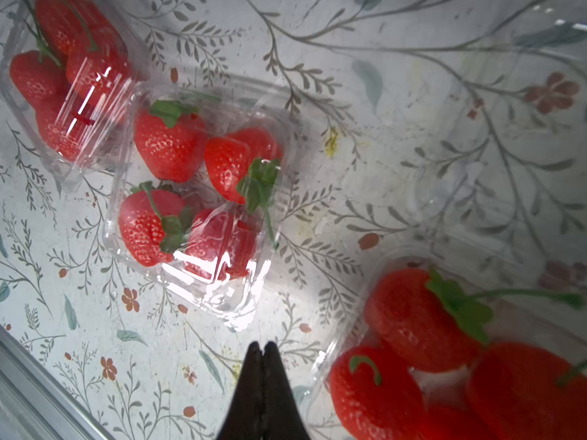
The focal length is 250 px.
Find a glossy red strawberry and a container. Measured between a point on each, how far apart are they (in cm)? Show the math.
Glossy red strawberry: at (375, 393), depth ~ 10.5 cm
Container: at (69, 104), depth ~ 14.6 cm
Offset across the image ~ 20.9 cm
Depth offset = 14.6 - 10.5 = 4.1 cm
Straight-line distance = sqrt(offset across the image**2 + depth offset**2) = sqrt(20.9**2 + 4.1**2) = 21.3 cm
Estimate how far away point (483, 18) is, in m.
0.11
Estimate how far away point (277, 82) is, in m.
0.14
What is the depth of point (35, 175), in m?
0.22
